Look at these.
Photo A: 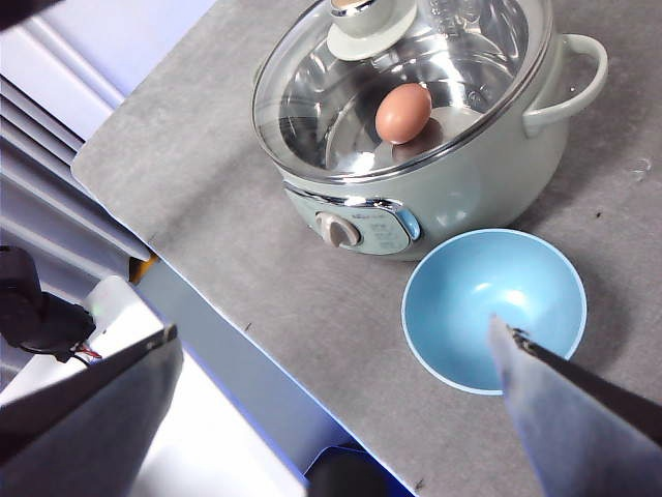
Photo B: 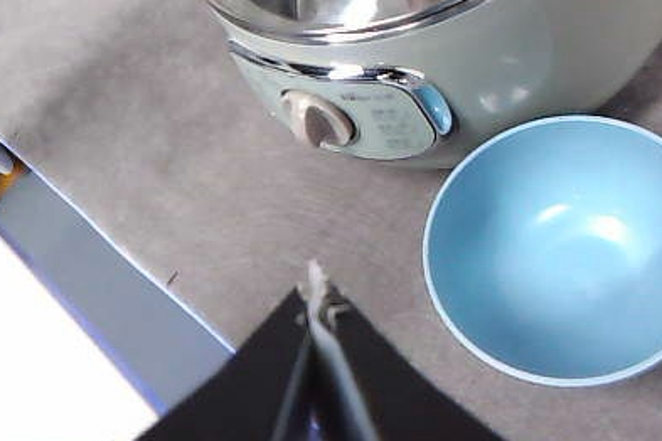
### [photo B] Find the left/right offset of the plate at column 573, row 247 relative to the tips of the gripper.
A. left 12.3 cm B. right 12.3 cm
B.

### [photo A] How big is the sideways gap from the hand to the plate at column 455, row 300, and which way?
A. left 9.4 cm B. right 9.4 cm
B.

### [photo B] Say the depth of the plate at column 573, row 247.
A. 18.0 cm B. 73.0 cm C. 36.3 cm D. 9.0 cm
C.

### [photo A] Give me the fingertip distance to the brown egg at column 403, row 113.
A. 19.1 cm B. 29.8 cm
B.

